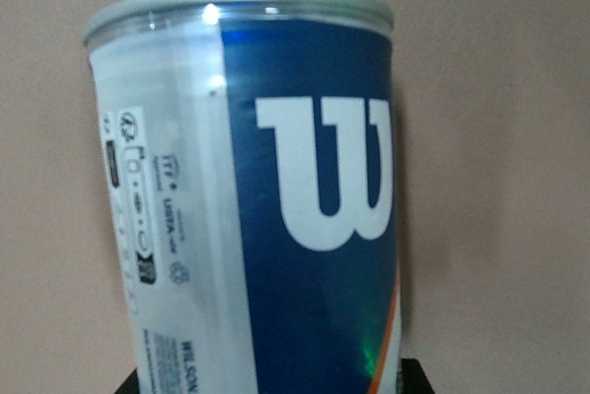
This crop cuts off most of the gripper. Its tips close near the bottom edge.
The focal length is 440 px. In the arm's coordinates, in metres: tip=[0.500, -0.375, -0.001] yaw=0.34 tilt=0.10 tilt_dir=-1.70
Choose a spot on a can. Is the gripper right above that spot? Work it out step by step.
Can: pixel (244, 95)
Going straight down, the gripper lands at: (285, 376)
Gap right in the picture ~ 0.002 m
Gap up in the picture ~ 0.099 m
Picture right, in the arm's axes = (cos(yaw), sin(yaw)) = (cos(0.34), sin(0.34)) = (0.943, 0.333)
Picture up, in the arm's axes = (-sin(yaw), cos(yaw)) = (-0.333, 0.943)
Move = gap right * picture right + gap up * picture up = 0.002 * (0.943, 0.333) + 0.099 * (-0.333, 0.943) = (-0.031, 0.094) m
Target = tip + move = (0.500, -0.375) + (-0.031, 0.094) = (0.469, -0.281) m
Distance to move = sqrt((-0.031)**2 + 0.094**2) = 0.099 m
Lined up (within 0.02 m)? 0.099 >= 0.02, so no
